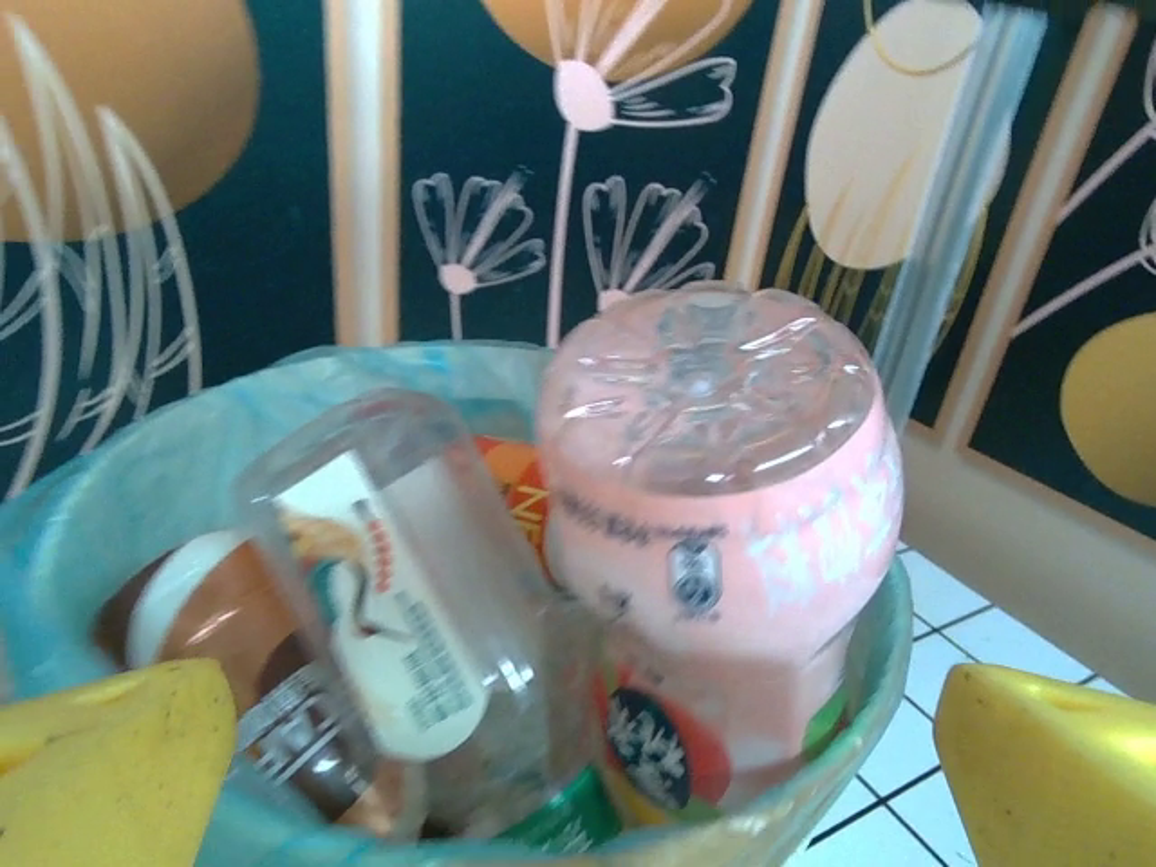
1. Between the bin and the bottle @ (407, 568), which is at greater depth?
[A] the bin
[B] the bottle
A
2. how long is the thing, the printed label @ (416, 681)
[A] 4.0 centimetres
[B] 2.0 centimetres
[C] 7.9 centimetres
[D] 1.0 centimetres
C
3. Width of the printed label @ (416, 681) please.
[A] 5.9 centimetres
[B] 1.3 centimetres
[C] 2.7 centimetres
C
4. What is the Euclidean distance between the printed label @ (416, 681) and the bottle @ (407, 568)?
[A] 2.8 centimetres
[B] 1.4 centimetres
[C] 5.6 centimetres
A
